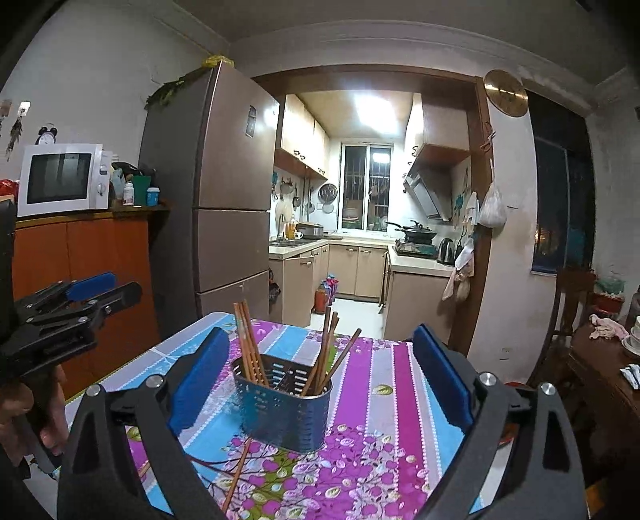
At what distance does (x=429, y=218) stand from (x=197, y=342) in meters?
2.57

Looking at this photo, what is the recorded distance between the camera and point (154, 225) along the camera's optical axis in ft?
3.25

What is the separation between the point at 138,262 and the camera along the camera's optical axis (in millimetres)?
834

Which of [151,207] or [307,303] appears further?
[307,303]

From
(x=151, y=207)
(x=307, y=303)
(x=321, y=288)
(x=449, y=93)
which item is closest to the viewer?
(x=151, y=207)

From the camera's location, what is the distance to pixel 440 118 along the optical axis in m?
1.37

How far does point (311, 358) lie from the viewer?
59.7 centimetres

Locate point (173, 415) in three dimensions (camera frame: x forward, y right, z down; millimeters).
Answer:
(60, -50, 51)

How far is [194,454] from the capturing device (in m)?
0.26

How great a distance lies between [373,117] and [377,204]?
4.496 feet

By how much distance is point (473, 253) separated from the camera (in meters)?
1.29

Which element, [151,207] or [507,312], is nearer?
[151,207]

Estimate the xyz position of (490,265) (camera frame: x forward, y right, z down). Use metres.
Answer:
(1.195, 0.992, 0.008)

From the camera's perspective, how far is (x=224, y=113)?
861 millimetres

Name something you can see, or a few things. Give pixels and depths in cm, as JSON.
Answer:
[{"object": "bench", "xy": [404, 404], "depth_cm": 42.4}, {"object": "caddy", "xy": [285, 404], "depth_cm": 28.3}]

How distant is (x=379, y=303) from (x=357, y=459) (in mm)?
2954

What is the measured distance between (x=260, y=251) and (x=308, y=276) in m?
0.86

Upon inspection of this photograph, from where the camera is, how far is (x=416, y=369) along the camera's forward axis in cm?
55.0
